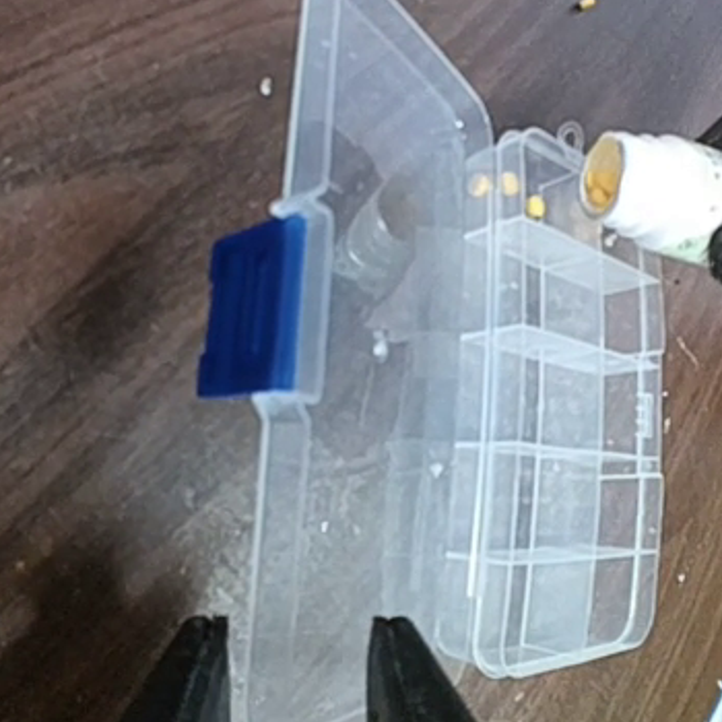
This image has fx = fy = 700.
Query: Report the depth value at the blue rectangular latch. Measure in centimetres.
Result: ~9.1 centimetres.
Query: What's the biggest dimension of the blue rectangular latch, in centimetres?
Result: ~2.4 centimetres.
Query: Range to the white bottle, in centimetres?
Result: ~14.5 centimetres.
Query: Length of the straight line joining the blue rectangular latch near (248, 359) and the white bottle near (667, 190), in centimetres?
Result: ~11.2 centimetres.
